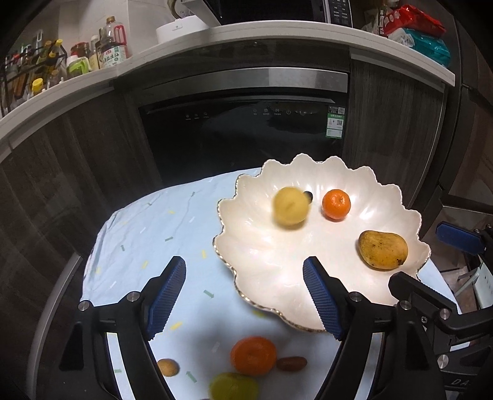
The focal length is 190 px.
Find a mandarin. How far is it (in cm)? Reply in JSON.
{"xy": [336, 203], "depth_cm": 26.1}
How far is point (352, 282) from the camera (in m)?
0.20
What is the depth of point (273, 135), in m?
0.47
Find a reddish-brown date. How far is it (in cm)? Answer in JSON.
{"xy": [291, 364], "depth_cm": 13.8}
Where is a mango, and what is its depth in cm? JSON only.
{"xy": [381, 249], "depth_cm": 18.9}
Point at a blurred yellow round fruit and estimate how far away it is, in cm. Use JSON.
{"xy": [291, 210], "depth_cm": 24.6}
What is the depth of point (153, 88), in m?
0.41
